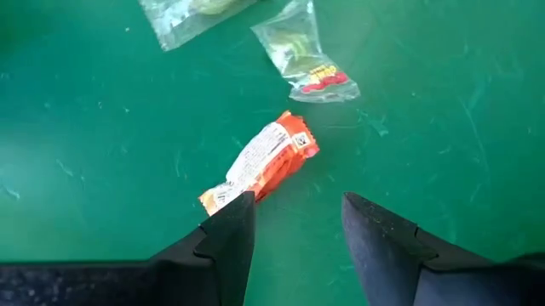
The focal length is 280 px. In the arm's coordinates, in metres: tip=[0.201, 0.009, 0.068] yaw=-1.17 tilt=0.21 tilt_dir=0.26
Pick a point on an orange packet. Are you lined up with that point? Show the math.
Orange packet: at (277, 151)
Spot straight below the gripper: (289, 173)
Gap right in the picture ≈ -0.008 m
Gap up in the picture ≈ 0.013 m
Picture right, in the arm's axes = (cos(yaw), sin(yaw)) = (cos(-1.17), sin(-1.17)) = (0.390, -0.921)
Picture up, in the arm's axes = (-sin(yaw), cos(yaw)) = (0.921, 0.390)
Move = gap right × picture right + gap up × picture up = -0.008 × (0.390, -0.921) + 0.013 × (0.921, 0.390) = (0.009, 0.012) m
Target = tip + move = (0.201, 0.009) + (0.009, 0.012) = (0.210, 0.021) m
Distance to move = √(0.009² + 0.012²) = 0.015 m
Lined up (within 0.02 m)? 0.015 < 0.02, so yes
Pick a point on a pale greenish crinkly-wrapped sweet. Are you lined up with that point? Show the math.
Pale greenish crinkly-wrapped sweet: at (180, 18)
Spot straight below the gripper: (289, 173)
Gap right in the picture ≈ -0.064 m
Gap up in the picture ≈ 0.092 m
Picture right, in the arm's axes = (cos(yaw), sin(yaw)) = (cos(-1.17), sin(-1.17)) = (0.390, -0.921)
Picture up, in the arm's axes = (-sin(yaw), cos(yaw)) = (0.921, 0.390)
Move = gap right × picture right + gap up × picture up = -0.064 × (0.390, -0.921) + 0.092 × (0.921, 0.390) = (0.060, 0.095) m
Target = tip + move = (0.201, 0.009) + (0.060, 0.095) = (0.261, 0.104) m
Distance to move = √(0.060² + 0.095²) = 0.112 m
Lined up (within 0.02 m)? 0.112 ≥ 0.02, so no
